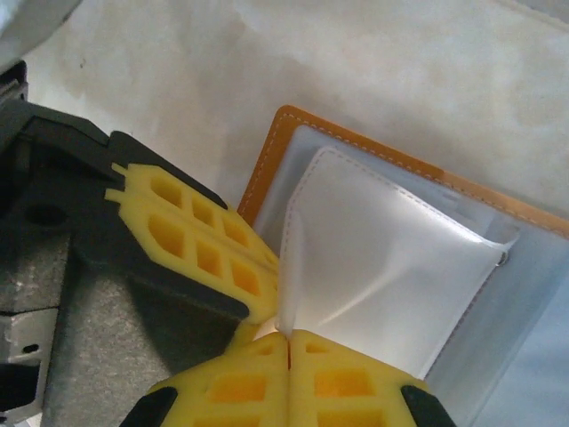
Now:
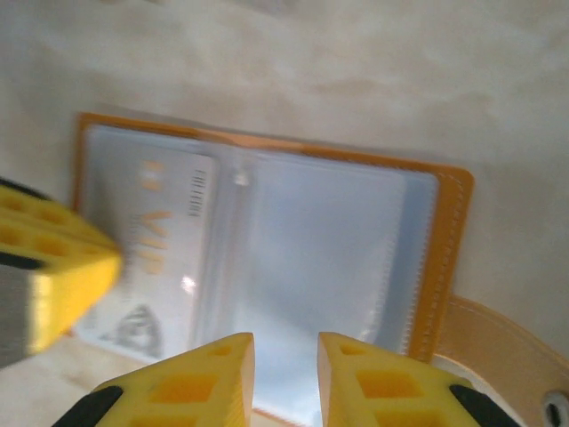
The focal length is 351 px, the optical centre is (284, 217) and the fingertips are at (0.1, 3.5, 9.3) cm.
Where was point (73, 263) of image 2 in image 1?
[265, 307]
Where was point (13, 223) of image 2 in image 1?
[208, 240]
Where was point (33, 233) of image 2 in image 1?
[226, 255]
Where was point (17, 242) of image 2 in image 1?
[216, 269]
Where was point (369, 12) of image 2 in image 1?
out of view
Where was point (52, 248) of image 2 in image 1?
[245, 280]
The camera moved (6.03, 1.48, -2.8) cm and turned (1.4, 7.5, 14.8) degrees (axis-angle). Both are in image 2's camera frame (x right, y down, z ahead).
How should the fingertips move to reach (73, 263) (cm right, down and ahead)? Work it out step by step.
In image 1: (265, 307)
Lens distortion: small
Corrected for the turn = (265, 307) rotated by (-1.4, -7.5, -14.8) degrees = (244, 325)
Disparity in x = 244 − 73 = 171 px
Pixels from centre = 244 − 284 = -40 px
Depth = (focal length × move right − pixels from centre × move ahead) / disparity = (351 × 6.03 − (-40) × (-2.8)) / 171 = (2116.53 − 112) / 171 = 2004.53 / 171 = 11.7 cm
Right of the camera = (x − centre x) × depth / focal length = (73 − 284) × 11.7 / 351 = -7.0 cm
Down from the camera = (y − centre y) × depth / focal length = (263 − 217) × 11.7 / 351 = 1.5 cm
Offset = (right, down, depth) − fingertips = (-7.0, 1.5, 11.7) − (0.1, 3.5, 9.3) = (-7.1, -2.0, 2.4) cm
Would closing now pinch that exact spot? no
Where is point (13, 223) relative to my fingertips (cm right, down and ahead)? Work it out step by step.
In image 1: (208, 240)
Lens distortion: small
Corrected for the turn = (208, 240) rotated by (-1.4, -7.5, -14.8) degrees = (168, 275)
Disparity in x = 168 − 13 = 155 px
Pixels from centre = 168 − 284 = -116 px
Depth = (focal length × move right − pixels from centre × move ahead) / disparity = (351 × 6.03 − (-116) × (-2.8)) / 155 = (2116.53 − 324.8) / 155 = 1791.73 / 155 = 11.6 cm
Right of the camera = (x − centre x) × depth / focal length = (13 − 284) × 11.6 / 351 = -9.0 cm
Down from the camera = (y − centre y) × depth / focal length = (223 − 217) × 11.6 / 351 = 0.2 cm
Offset = (right, down, depth) − fingertips = (-9.0, 0.2, 11.6) − (0.1, 3.5, 9.3) = (-9.1, -3.3, 2.3) cm
Would closing now pinch that exact spot? no
